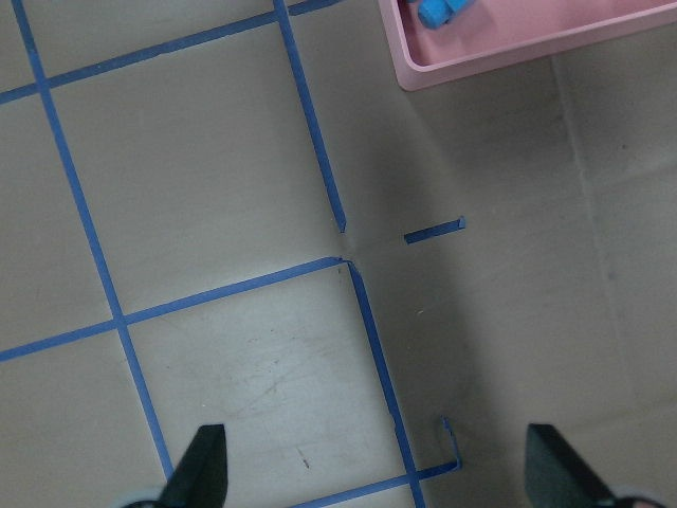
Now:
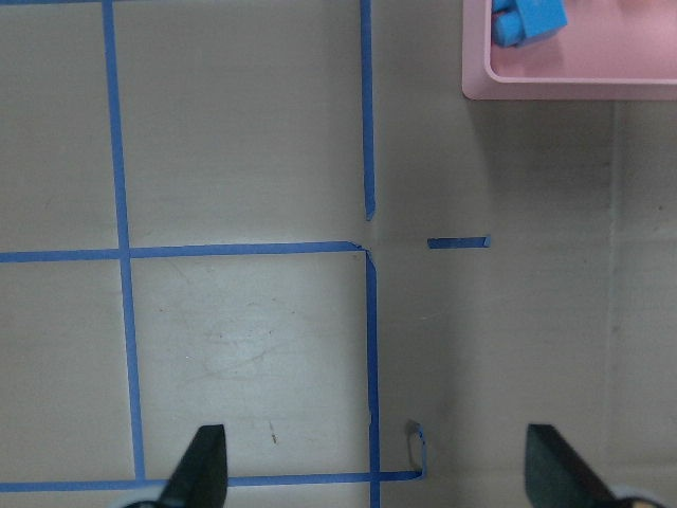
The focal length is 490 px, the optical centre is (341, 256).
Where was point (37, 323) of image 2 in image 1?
[56, 408]
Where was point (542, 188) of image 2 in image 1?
[502, 158]
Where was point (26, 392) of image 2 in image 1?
[62, 475]
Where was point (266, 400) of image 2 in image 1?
[289, 428]
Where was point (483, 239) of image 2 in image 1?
[458, 222]
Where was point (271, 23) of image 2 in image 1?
[201, 70]
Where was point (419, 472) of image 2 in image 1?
[454, 463]
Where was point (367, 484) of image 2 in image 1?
[407, 486]
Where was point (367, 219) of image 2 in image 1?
[340, 231]
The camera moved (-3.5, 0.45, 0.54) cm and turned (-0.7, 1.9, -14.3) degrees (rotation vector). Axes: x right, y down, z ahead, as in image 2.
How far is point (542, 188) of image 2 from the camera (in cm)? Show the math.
Same point in image 1: (502, 158)
Lens distortion: small
Without the rotation = (502, 158) rotated by (0.7, -1.9, 14.3) degrees = (504, 193)
Parallax in x = 504 - 542 = -38 px
Pixels from centre = 504 - 341 = 163 px
Depth = (focal length * move right - pixels from centre * move ahead) / parallax = (490 * (-3.5) - 163 * 0.54) / (-38) = (-1715 - 88.02) / (-38) = -1803.02 / (-38) = 47.4 cm
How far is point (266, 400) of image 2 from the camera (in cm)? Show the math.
Same point in image 1: (289, 428)
Lens distortion: small
Without the rotation = (289, 428) rotated by (0.7, -1.9, 14.3) degrees = (233, 402)
Parallax in x = 233 - 266 = -33 px
Pixels from centre = 233 - 341 = -108 px
Depth = (focal length * move right - pixels from centre * move ahead) / parallax = (490 * (-3.5) - (-108) * 0.54) / (-33) = (-1715 - (-58.32)) / (-33) = -1656.68 / (-33) = 50.2 cm
